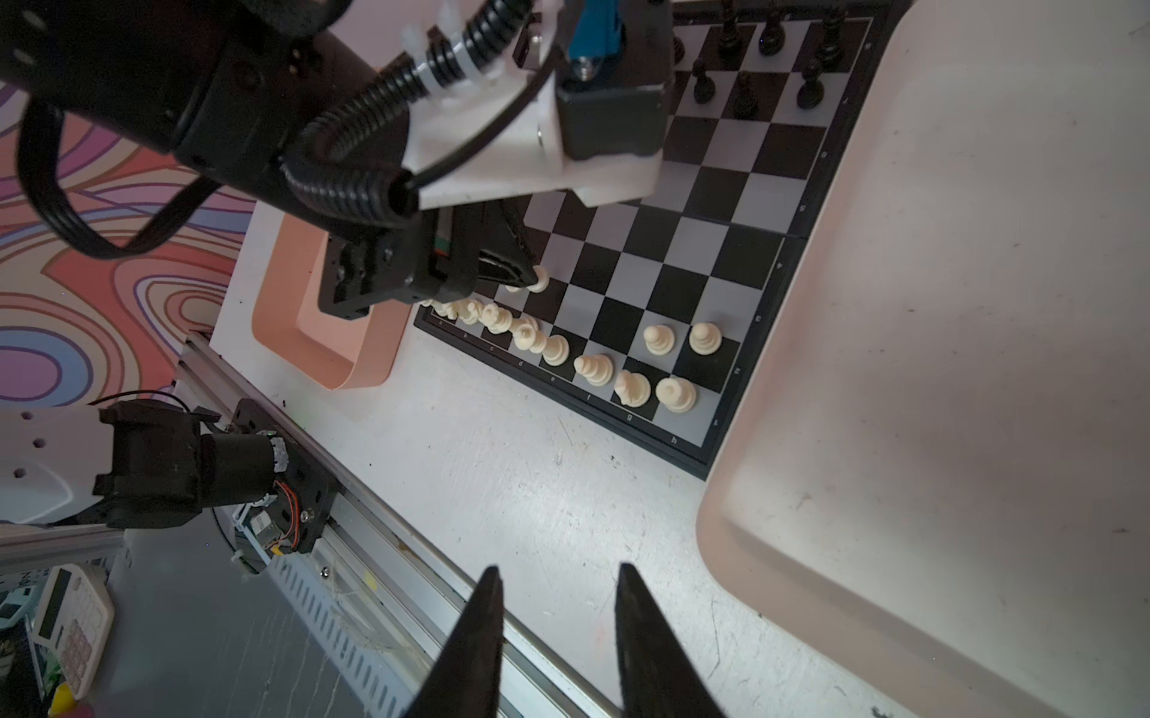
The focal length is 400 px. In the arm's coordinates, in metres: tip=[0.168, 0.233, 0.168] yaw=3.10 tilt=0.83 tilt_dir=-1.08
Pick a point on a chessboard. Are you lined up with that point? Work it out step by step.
Chessboard: pixel (680, 258)
Where the gripper would land if it went straight down: (684, 508)
Offset right in the picture ≈ 0.012 m
Offset up in the picture ≈ 0.131 m
Picture right, in the arm's axes = (cos(yaw), sin(yaw)) = (cos(3.10), sin(3.10)) = (-0.999, 0.042)
Picture up, in the arm's axes = (-sin(yaw), cos(yaw)) = (-0.042, -0.999)
Move = offset right × picture right + offset up × picture up = 0.012 × (-0.999, 0.042) + 0.131 × (-0.042, -0.999) = (-0.017, -0.130) m
New position = tip + move = (0.168, 0.233) + (-0.017, -0.130) = (0.151, 0.103) m
Length of the move = √((-0.017)² + (-0.130)²) = 0.131 m
Lined up (within 0.02 m)? 0.131 ≥ 0.02, so no
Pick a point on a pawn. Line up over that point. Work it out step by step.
Pawn: pixel (808, 98)
Where the gripper would land if it went straight down: (684, 508)
Offset right in the picture ≈ 0.082 m
Offset up in the picture ≈ 0.196 m
Picture right, in the arm's axes = (cos(yaw), sin(yaw)) = (cos(3.10), sin(3.10)) = (-0.999, 0.042)
Picture up, in the arm's axes = (-sin(yaw), cos(yaw)) = (-0.042, -0.999)
Move = offset right × picture right + offset up × picture up = 0.082 × (-0.999, 0.042) + 0.196 × (-0.042, -0.999) = (-0.090, -0.192) m
New position = tip + move = (0.168, 0.233) + (-0.090, -0.192) = (0.078, 0.041) m
Length of the move = √((-0.090)² + (-0.192)²) = 0.212 m
Lined up already (within 0.02 m)? 0.212 ≥ 0.02, so no
